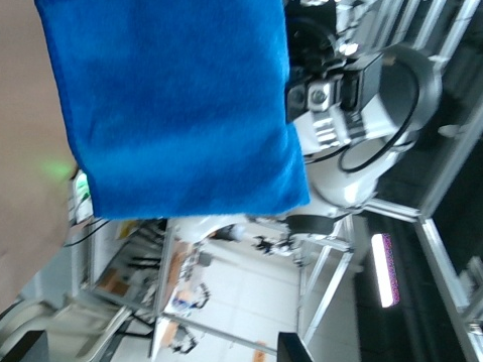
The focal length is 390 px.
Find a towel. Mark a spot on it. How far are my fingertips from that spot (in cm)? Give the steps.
Where the fingertips would meet: pixel (163, 355), depth ~ 16.4 cm
Towel: pixel (169, 62), depth ~ 22.1 cm
Ahead = object depth - fingertip depth = 22.1 - 16.4 = 5.7 cm
Right of the fingertips ~ 0.0 cm
Down from the fingertips ~ -14.5 cm
Total distance = sqrt(ahead**2 + right**2 + down**2) = sqrt(5.7**2 + 0.0**2 + (-14.5)**2) = 15.6 cm
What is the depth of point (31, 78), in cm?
78.4
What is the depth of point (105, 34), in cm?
22.0
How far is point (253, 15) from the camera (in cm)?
20.6
